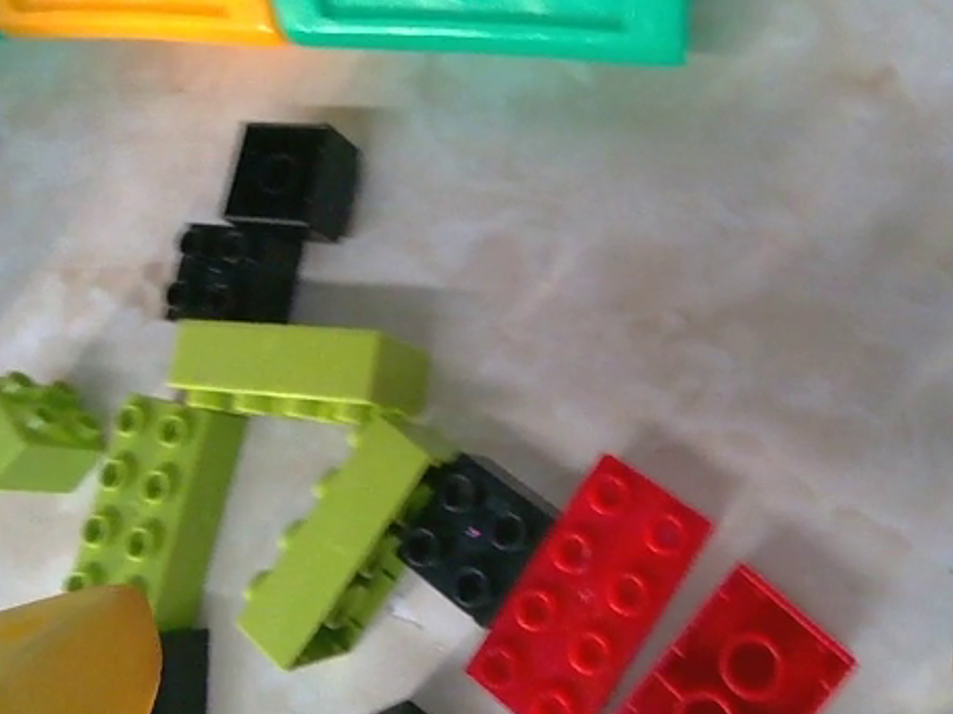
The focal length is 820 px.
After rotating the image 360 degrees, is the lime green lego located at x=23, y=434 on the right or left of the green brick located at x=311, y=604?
left
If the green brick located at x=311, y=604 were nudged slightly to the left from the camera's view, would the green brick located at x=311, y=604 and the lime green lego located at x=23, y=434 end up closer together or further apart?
closer together
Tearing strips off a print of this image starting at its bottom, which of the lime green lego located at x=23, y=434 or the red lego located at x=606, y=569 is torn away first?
the red lego
